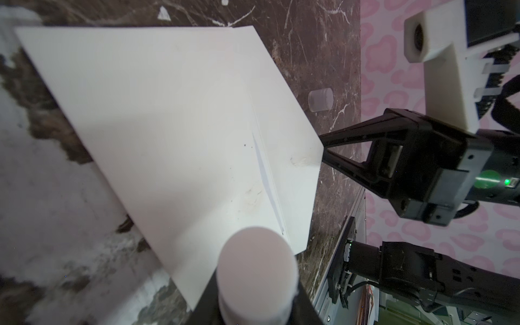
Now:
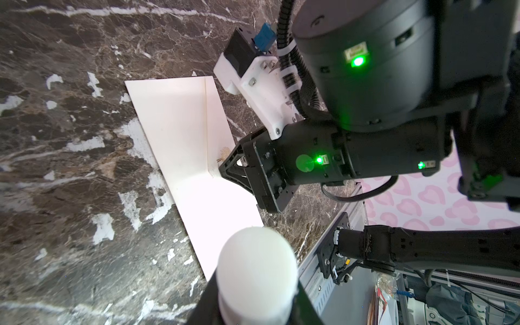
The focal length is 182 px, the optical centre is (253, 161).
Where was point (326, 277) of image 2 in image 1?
[334, 302]
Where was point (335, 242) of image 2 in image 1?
[346, 259]
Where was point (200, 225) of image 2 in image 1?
out of view
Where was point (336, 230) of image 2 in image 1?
[347, 244]
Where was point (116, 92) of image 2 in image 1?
out of view
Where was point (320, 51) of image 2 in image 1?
moved
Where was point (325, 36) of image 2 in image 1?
moved
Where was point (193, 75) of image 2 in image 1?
[162, 17]
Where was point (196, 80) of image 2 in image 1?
[169, 33]
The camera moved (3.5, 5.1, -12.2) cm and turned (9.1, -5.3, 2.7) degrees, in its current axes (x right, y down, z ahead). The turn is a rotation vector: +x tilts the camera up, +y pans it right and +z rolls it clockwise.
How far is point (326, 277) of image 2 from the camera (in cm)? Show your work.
Same point in image 1: (334, 302)
Lens distortion: small, but non-square pixels can throw off triangulation
Depth: about 41.2 cm
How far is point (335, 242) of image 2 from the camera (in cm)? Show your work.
Same point in image 1: (346, 259)
Lens distortion: small, but non-square pixels can throw off triangulation
Depth: about 44.9 cm
